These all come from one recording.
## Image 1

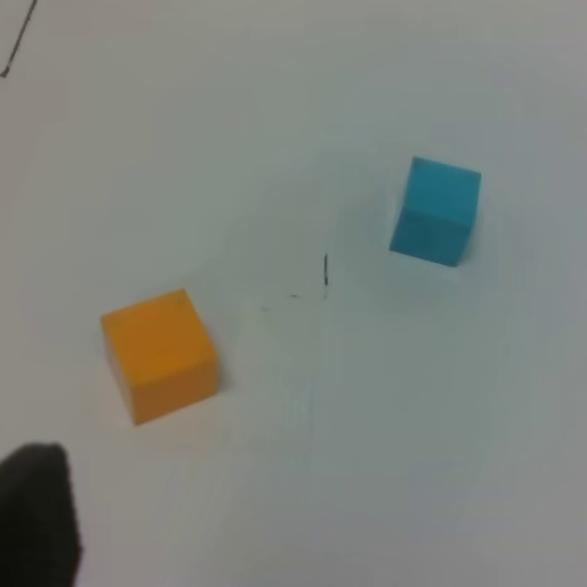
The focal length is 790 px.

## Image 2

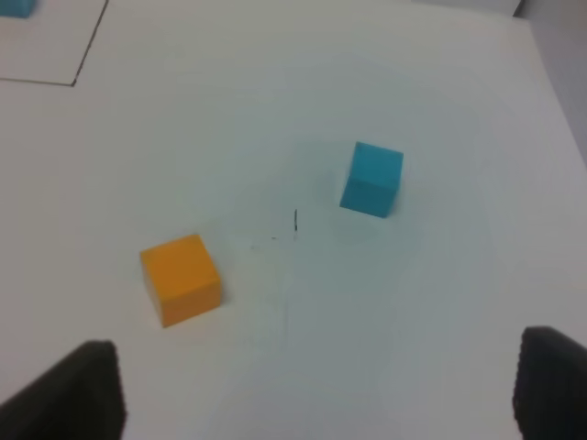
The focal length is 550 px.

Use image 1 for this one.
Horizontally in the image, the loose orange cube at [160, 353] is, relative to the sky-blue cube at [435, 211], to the left.
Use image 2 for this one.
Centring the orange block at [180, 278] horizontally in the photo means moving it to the right.
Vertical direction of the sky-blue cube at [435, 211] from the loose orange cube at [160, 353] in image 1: up
